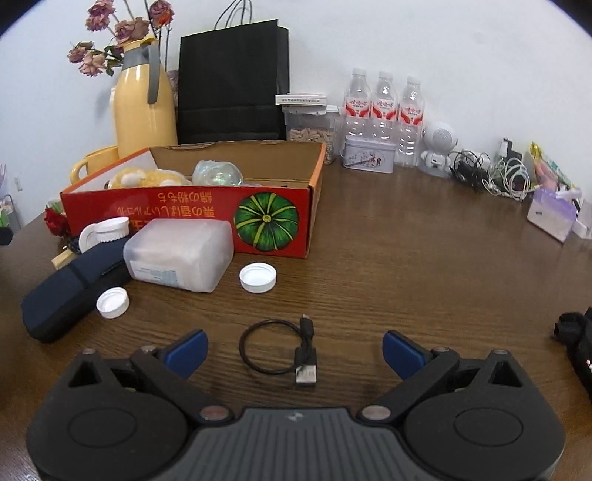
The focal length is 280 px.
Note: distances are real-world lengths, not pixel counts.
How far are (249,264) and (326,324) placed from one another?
0.095 m

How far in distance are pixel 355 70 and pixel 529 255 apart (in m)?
0.509

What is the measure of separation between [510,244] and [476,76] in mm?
467

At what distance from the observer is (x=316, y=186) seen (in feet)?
0.756

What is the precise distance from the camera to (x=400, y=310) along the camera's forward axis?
0.204 meters

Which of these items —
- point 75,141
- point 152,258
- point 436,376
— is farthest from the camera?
point 75,141

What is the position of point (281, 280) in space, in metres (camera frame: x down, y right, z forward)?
(0.011, -0.013, 0.232)

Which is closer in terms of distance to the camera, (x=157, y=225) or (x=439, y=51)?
(x=157, y=225)

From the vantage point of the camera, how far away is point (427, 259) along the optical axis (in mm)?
266

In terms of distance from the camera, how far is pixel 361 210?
1.168ft

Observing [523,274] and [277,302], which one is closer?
[277,302]

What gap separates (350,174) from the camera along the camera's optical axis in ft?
1.616

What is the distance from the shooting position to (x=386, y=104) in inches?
19.97

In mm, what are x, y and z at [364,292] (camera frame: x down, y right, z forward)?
(21, 55, 221)

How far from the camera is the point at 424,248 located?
283 millimetres

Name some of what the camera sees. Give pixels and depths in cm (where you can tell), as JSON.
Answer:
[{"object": "red cardboard box", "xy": [185, 204], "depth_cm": 23.5}, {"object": "short black USB cable", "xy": [305, 356]}, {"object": "tin", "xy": [367, 157], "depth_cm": 50.8}, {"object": "dark blue case", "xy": [70, 289], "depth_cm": 16.9}, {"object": "frosted plastic container", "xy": [181, 254], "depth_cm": 19.3}]

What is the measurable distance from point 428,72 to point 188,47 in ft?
1.832

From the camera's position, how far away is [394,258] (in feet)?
0.866
